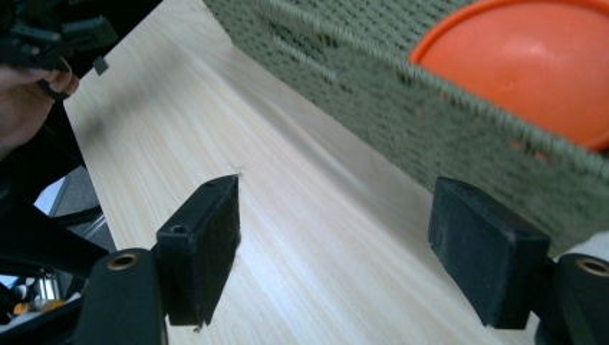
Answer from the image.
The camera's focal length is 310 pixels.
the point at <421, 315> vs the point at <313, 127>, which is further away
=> the point at <313, 127>
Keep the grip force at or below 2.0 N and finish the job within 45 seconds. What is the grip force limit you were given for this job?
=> 2.0 N at most
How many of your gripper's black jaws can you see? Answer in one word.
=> Two
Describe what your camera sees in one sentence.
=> A grey-green woven basket with a round orange item in it sits on a light wooden surface, with black gripper jaws in front and a hand holding a dark device at the upper left.
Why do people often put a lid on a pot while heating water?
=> A lid keeps the heat in, so the water boils sooner.
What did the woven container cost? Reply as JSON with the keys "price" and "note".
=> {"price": null, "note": "The photo can't show what the woven container cost."}
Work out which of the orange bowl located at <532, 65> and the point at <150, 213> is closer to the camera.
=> the orange bowl located at <532, 65>
